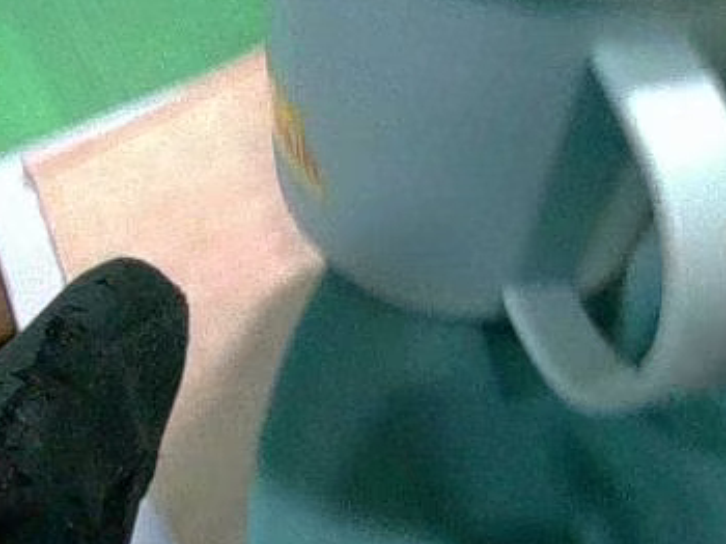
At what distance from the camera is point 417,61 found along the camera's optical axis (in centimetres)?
10.6

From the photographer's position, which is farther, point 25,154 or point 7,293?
point 25,154

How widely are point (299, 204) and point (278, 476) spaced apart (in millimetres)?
50

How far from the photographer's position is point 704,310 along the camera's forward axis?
9.1cm

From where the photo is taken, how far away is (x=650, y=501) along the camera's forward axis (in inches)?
5.26

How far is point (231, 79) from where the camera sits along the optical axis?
0.938 feet

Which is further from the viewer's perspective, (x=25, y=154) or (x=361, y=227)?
(x=25, y=154)

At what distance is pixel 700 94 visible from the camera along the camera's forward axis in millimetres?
93

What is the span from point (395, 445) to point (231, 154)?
0.440ft

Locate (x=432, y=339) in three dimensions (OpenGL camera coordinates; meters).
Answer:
(0.013, -0.012, -0.153)

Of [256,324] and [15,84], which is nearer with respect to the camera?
[256,324]

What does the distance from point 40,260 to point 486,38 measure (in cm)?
17.9

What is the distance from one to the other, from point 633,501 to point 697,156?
0.067 metres

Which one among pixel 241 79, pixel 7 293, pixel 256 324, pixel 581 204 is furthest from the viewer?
pixel 241 79

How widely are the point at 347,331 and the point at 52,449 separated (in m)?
0.086

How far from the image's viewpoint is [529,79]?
0.102 metres

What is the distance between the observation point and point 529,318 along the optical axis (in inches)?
5.36

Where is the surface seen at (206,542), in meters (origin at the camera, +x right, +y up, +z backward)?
(-0.029, -0.050, -0.160)

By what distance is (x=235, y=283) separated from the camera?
20.8cm

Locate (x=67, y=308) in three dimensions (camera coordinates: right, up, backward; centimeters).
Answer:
(-2.9, -0.3, -8.4)

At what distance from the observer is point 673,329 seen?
0.093m

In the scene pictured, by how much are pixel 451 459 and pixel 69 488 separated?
0.082 metres

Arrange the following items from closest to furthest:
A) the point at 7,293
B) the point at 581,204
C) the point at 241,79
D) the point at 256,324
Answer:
the point at 581,204 → the point at 256,324 → the point at 7,293 → the point at 241,79
